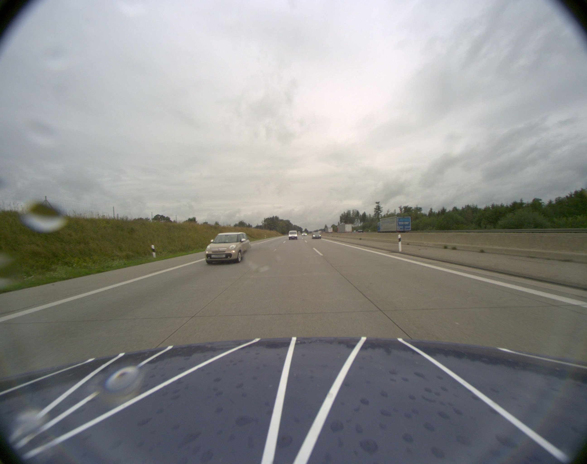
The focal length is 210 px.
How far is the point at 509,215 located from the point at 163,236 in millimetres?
64424

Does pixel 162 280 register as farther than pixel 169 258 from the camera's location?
No

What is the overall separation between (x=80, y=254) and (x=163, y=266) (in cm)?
583

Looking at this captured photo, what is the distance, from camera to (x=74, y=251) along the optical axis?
40.7ft

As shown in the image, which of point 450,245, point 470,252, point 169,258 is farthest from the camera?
point 169,258

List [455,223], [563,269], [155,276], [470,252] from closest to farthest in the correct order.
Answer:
[563,269], [155,276], [470,252], [455,223]

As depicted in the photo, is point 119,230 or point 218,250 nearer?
point 218,250

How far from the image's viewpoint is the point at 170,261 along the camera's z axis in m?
13.5

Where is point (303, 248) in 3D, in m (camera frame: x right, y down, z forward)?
(0.85, 1.37, 19.72)

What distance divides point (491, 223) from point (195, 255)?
7447cm

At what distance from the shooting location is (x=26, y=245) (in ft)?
35.1

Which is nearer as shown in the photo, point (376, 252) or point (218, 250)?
point (218, 250)

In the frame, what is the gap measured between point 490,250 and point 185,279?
1306 centimetres

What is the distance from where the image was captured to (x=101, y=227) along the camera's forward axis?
1624 centimetres

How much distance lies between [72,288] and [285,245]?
62.8 feet

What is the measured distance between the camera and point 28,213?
43.1 ft

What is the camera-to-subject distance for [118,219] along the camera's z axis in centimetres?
1951

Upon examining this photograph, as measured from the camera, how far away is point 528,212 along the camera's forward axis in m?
42.7

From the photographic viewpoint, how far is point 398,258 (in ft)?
36.1

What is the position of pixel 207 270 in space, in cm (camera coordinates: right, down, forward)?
(-412, 168, 971)

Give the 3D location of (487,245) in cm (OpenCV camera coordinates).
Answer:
(884, 51, 946)

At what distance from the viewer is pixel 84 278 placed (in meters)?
8.52

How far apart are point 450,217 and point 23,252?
80.6 m
